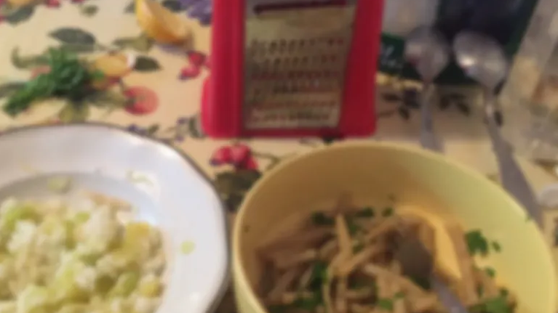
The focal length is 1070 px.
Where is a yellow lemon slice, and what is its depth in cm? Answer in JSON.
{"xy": [161, 22], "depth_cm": 90.5}
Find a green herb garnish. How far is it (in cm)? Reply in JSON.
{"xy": [53, 83], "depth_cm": 86.1}
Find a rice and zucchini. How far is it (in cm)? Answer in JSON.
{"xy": [49, 284], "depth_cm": 69.9}
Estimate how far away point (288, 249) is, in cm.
68.8
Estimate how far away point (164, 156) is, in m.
0.75
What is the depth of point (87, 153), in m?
0.77
